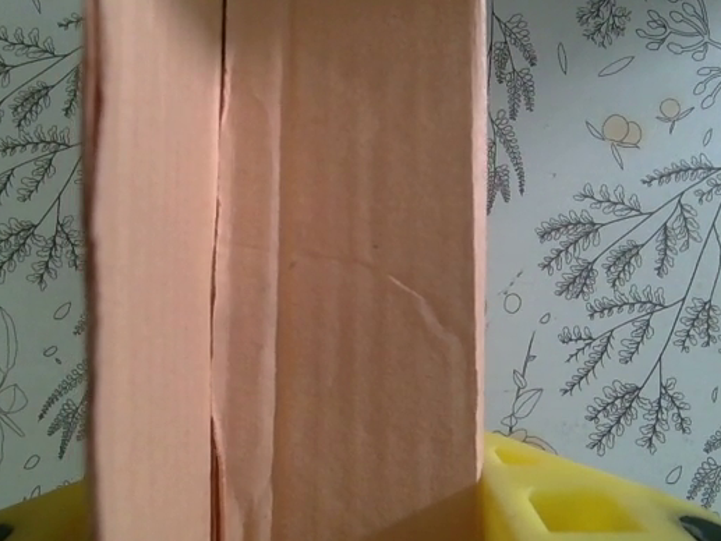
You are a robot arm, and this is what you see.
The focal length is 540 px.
The image puts point (481, 345) at a depth of 0.074 m.
The image puts point (324, 375) at a depth of 0.070 m.
The image puts point (306, 418) at a depth of 0.070 m.
The image puts point (42, 105) at a depth of 0.172 m.
The image puts point (550, 437) at a depth of 0.177 m.
